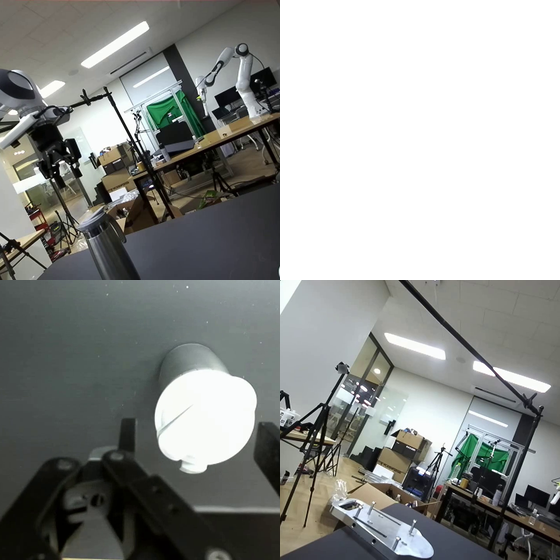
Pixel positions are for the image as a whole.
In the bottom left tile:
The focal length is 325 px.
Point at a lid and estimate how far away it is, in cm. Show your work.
Pixel: (208, 413)
Opposite edges: (155, 421), (254, 421)
Size in pixels = 254 - 155 = 99 px
Real size: about 9.0 cm
Depth = focal length * real size / size in pixels = 325 * 9.0 / 99 = 29.5 cm
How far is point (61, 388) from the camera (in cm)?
54.6
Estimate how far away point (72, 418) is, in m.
0.560
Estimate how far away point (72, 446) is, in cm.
57.5
